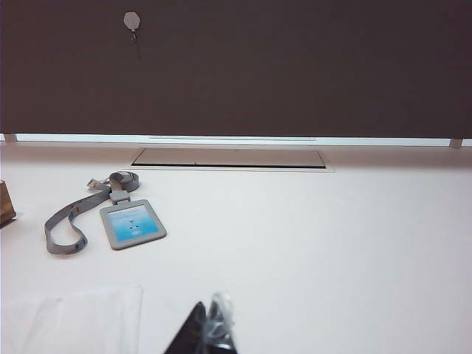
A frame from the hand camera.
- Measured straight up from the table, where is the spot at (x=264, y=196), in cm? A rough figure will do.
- 0 cm
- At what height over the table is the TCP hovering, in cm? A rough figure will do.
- 18 cm
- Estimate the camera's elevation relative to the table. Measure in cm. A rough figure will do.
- 25 cm
